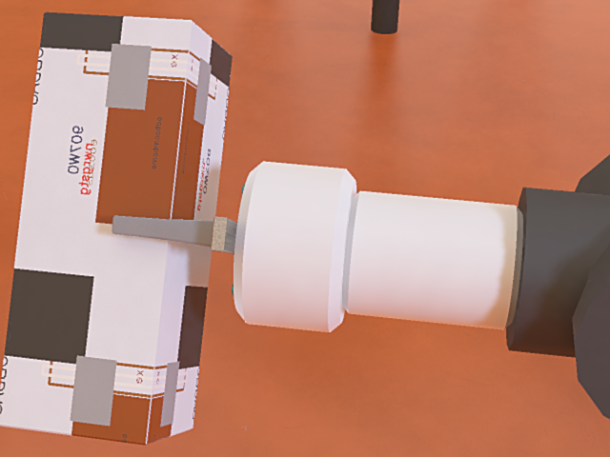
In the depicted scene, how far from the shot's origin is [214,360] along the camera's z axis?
691 mm

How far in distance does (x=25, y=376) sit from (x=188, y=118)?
0.131 m

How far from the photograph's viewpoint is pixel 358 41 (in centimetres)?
116.3

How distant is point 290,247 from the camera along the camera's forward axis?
0.482m

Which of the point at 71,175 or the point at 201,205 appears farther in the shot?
the point at 201,205

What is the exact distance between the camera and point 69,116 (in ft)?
1.637

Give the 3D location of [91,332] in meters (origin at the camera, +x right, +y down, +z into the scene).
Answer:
(-0.090, 0.044, 0.490)

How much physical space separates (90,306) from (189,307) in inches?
2.04

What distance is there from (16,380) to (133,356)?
5.3 cm

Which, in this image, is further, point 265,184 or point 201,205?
point 201,205

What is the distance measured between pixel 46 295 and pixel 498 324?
195 mm

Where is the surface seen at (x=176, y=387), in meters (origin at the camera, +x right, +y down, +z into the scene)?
(-0.057, 0.071, 0.517)

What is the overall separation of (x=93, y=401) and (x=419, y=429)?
22.0 cm

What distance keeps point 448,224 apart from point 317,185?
2.28 inches

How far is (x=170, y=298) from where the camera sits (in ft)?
1.628

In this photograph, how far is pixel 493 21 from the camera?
1.228m

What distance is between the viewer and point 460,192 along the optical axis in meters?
0.887

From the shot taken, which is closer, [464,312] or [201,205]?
[464,312]

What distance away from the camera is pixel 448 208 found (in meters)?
0.497

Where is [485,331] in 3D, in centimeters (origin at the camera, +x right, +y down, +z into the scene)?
(11.3, 6.5, 72.6)

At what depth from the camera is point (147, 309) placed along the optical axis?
486 millimetres
